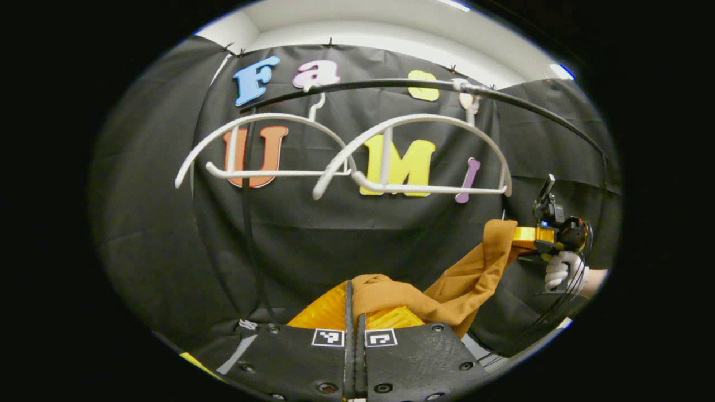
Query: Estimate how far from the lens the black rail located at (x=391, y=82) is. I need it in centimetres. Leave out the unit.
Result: 19.0
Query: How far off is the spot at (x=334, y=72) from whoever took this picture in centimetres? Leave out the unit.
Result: 57.0
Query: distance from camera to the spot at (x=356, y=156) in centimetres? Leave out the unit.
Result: 67.4
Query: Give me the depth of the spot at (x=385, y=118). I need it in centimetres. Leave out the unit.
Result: 66.5
